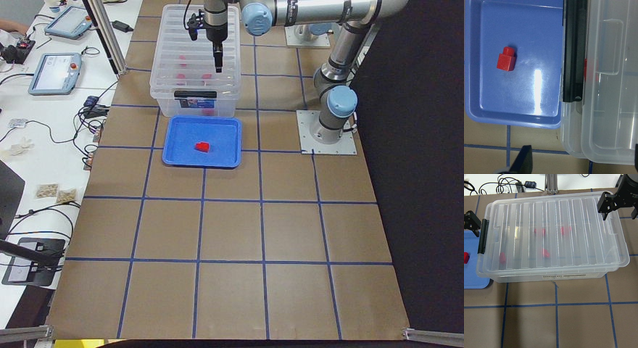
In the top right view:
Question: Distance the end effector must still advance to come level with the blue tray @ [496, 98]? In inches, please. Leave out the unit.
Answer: 11.6

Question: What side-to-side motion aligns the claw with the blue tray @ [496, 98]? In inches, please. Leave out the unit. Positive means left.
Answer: +8.4

